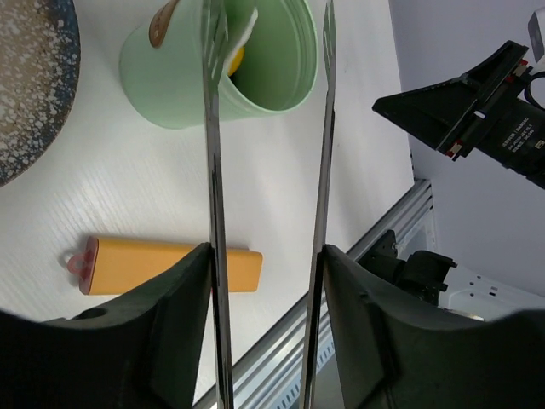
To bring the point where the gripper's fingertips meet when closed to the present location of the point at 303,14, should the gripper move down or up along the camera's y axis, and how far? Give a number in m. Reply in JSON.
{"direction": "up", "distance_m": 0.168}

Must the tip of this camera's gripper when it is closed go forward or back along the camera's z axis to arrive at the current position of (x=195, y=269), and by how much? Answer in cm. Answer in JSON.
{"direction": "back", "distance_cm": 3.7}

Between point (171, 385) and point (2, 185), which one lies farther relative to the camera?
point (2, 185)

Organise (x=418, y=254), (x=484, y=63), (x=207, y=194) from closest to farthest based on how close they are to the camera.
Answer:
(x=484, y=63) → (x=207, y=194) → (x=418, y=254)

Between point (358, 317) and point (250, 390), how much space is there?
1.467 ft

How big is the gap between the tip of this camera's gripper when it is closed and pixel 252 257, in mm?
268

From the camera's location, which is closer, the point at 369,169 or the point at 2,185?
the point at 2,185

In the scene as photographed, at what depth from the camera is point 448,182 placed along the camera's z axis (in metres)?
0.794

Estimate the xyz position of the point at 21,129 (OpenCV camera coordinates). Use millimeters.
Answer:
(-197, -61, 256)

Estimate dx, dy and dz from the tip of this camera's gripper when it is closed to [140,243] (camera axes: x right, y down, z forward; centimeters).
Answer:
(-12.7, 1.5, 17.0)

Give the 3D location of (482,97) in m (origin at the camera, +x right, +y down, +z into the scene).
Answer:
(0.177, -0.093, 0.278)

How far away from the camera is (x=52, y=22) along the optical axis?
0.261 meters

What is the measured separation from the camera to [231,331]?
0.435 meters

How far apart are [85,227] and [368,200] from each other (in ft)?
1.585

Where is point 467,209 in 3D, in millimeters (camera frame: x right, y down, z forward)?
(467, 4, 792)

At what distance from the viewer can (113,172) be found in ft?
1.037

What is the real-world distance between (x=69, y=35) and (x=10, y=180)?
0.408 feet

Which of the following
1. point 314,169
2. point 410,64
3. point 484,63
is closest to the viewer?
point 484,63

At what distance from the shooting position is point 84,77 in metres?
0.291

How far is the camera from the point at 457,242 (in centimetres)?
85.4

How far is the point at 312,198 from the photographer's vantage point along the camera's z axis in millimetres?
520

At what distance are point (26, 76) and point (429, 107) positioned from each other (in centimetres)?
34.1

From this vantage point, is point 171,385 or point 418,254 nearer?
point 171,385

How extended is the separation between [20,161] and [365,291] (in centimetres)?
27.9

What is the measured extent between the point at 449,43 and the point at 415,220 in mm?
378

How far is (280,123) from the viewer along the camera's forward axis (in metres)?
0.455

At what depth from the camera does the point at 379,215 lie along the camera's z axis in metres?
0.668
